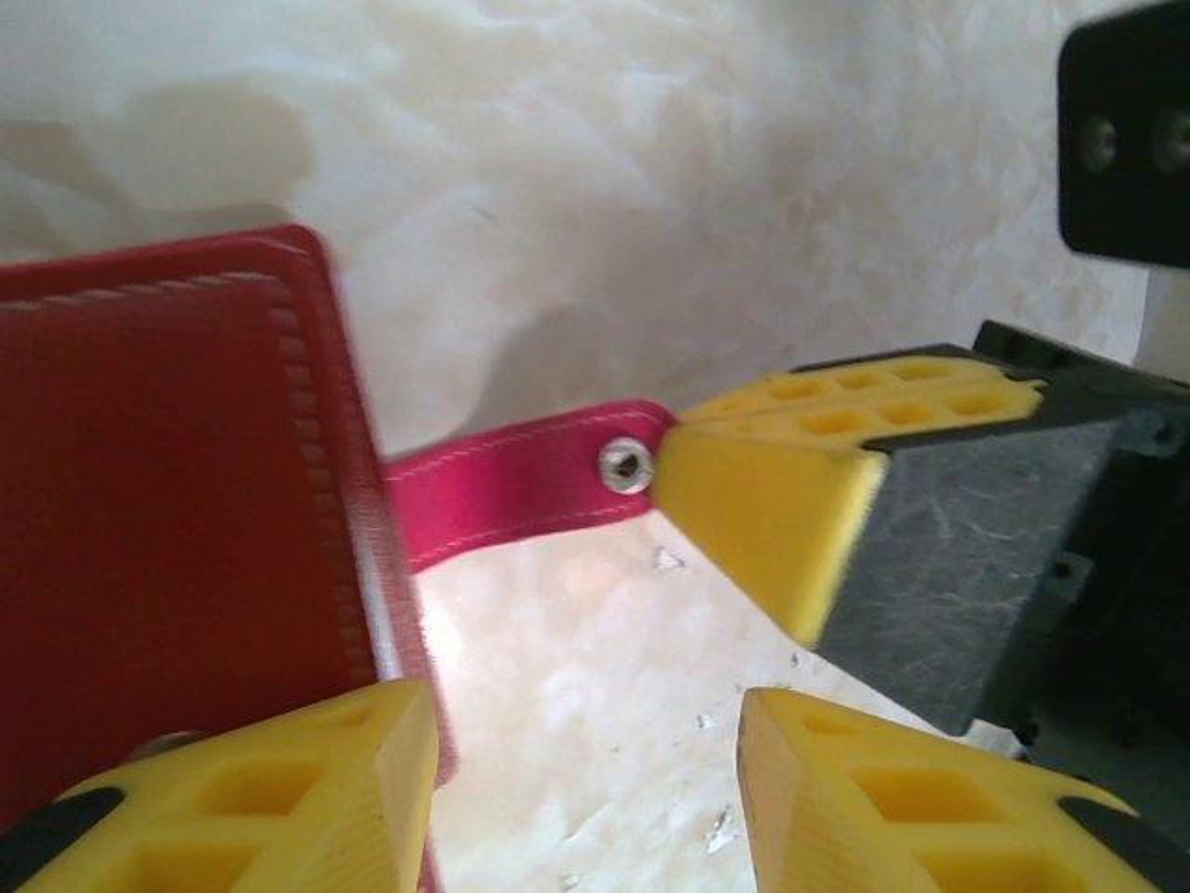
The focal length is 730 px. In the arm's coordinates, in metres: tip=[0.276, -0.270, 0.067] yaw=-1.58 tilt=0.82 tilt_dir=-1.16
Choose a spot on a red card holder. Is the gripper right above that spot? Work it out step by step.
Red card holder: pixel (205, 566)
Going straight down, the gripper lands at: (382, 610)
Offset right in the image ≈ -0.034 m
Offset up in the image ≈ 0.020 m
Image right, in the arm's axes = (cos(yaw), sin(yaw)) = (cos(-1.58), sin(-1.58)) = (-0.009, -1.000)
Image up, in the arm's axes = (-sin(yaw), cos(yaw)) = (1.000, -0.009)
Move = offset right · image right + offset up · image up = -0.034 · (-0.009, -1.000) + 0.020 · (1.000, -0.009) = (0.020, 0.034) m
Goal = tip + move = (0.276, -0.270) + (0.020, 0.034) = (0.296, -0.236) m
Length of the move = √(0.020² + 0.034²) = 0.039 m
Lined up (within 0.02 m)? 0.039 ≥ 0.02, so no
